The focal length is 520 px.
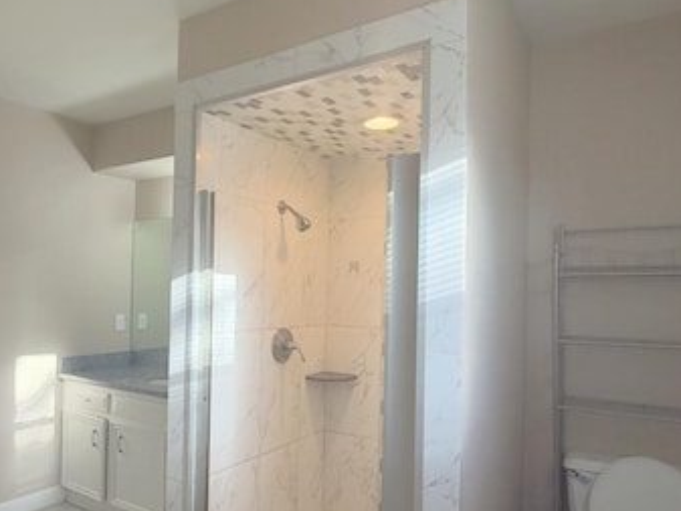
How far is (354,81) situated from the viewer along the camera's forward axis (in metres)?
2.02

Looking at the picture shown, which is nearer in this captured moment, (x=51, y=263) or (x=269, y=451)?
(x=269, y=451)

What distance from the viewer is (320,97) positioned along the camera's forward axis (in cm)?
217

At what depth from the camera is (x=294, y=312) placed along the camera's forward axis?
2.90 metres

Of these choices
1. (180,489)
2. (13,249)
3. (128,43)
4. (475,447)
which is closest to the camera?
(475,447)

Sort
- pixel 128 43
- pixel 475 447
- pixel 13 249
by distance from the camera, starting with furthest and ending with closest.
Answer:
pixel 13 249
pixel 128 43
pixel 475 447

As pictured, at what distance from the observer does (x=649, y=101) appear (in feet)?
7.79

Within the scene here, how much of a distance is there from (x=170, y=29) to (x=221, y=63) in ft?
1.53

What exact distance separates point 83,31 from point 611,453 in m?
2.97

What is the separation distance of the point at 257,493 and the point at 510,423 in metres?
1.28

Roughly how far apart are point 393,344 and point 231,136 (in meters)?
1.27

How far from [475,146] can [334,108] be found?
2.66 ft

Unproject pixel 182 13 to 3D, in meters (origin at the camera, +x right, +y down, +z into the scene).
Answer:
(-0.67, -1.00, 2.18)

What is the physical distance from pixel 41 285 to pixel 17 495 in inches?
51.6

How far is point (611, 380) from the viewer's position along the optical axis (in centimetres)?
233

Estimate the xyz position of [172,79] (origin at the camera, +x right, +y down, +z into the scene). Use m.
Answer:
(-0.94, -0.96, 2.84)

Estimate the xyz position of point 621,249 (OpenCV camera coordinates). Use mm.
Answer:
(1176, -14, 2369)

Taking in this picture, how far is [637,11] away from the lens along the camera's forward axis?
233 cm

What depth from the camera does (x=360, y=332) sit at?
3.10m

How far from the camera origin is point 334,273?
3200mm

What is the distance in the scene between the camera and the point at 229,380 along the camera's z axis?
2.39 meters

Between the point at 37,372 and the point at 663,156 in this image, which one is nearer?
the point at 663,156

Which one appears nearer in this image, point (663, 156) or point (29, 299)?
point (663, 156)
